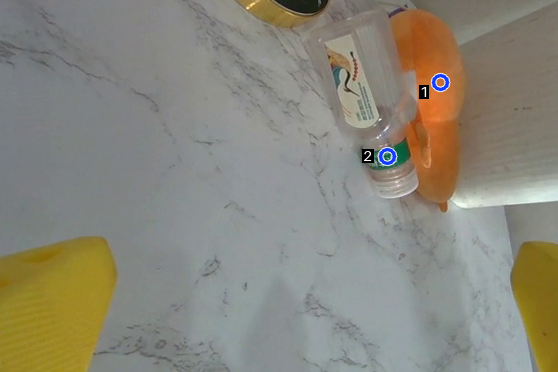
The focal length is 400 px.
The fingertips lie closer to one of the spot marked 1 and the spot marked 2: the spot marked 2.
